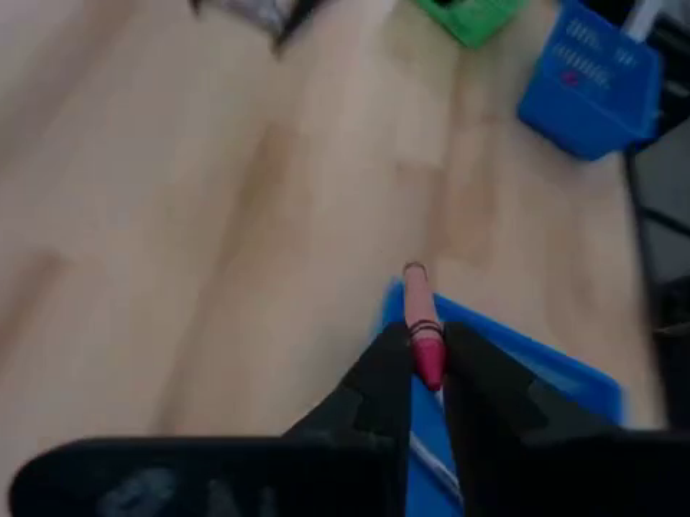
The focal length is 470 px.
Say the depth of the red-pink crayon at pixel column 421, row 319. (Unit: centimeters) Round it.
11 cm
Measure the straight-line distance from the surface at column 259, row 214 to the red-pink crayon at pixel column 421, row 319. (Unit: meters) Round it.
0.20 m
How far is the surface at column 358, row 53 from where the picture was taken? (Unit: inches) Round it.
15 in
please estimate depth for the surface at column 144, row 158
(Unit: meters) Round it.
0.29 m
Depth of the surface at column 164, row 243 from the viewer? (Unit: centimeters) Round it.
27 cm
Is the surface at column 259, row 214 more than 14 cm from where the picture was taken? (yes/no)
Yes
